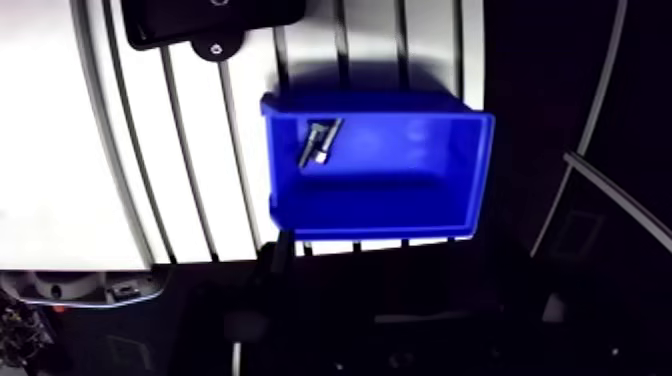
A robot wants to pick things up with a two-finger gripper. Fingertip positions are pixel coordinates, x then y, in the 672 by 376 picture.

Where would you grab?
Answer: [[392, 121], [393, 86]]

